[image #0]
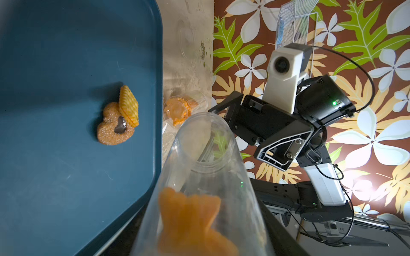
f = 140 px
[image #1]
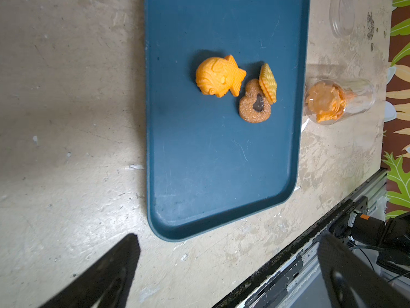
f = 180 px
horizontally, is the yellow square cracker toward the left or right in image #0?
left
